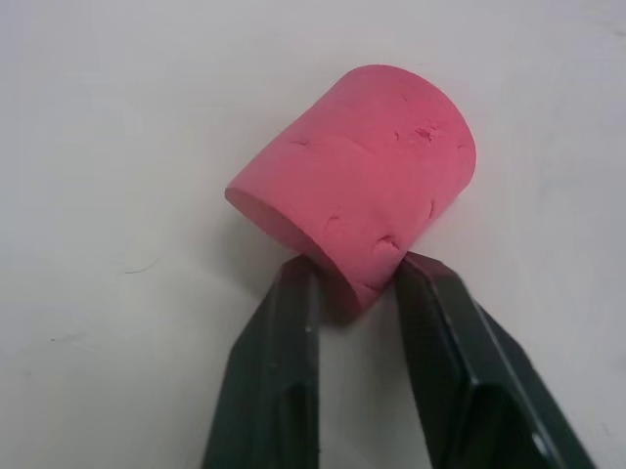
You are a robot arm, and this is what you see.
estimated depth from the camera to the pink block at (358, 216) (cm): 8
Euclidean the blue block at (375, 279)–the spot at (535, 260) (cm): no blue block in this image
